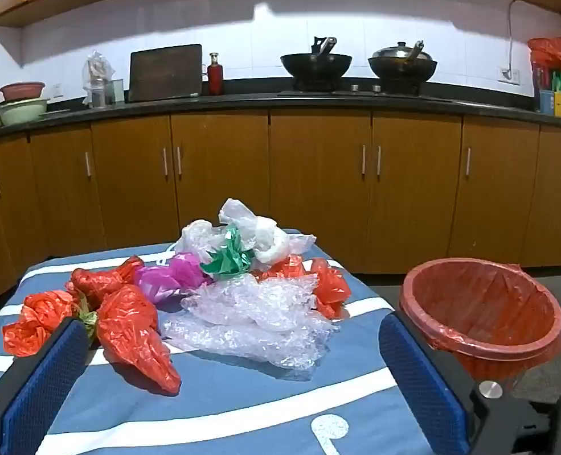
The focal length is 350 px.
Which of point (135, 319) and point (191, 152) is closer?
point (135, 319)

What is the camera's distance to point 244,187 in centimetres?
134.3

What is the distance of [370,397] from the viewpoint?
314 mm

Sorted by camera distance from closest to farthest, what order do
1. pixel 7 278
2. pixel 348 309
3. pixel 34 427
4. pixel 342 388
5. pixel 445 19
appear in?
pixel 34 427, pixel 342 388, pixel 348 309, pixel 7 278, pixel 445 19

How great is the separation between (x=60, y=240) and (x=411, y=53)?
70.62 inches

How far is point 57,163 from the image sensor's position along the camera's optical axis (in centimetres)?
134.9

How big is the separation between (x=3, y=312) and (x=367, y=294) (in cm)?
55.6

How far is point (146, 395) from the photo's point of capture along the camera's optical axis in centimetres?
30.6

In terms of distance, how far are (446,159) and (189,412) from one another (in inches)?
50.63

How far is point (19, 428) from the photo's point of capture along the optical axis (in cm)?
5.6

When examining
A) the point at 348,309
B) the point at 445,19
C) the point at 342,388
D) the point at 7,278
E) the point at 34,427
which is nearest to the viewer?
the point at 34,427

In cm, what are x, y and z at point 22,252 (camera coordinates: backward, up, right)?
(-131.3, -12.7, -119.0)

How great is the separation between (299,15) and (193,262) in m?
1.63

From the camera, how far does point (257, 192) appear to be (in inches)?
53.00

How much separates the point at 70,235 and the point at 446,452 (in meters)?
1.75

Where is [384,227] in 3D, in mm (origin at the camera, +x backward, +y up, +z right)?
(-1370, -3, 420)

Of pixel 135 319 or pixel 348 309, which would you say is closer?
pixel 135 319

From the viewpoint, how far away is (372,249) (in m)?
1.41

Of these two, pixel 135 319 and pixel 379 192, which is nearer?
pixel 135 319

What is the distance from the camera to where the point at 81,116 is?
126.5 centimetres

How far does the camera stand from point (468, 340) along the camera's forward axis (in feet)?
1.24

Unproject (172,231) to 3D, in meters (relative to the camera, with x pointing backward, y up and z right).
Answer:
(-1.428, -0.019, -0.450)

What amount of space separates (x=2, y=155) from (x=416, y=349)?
166.2 cm
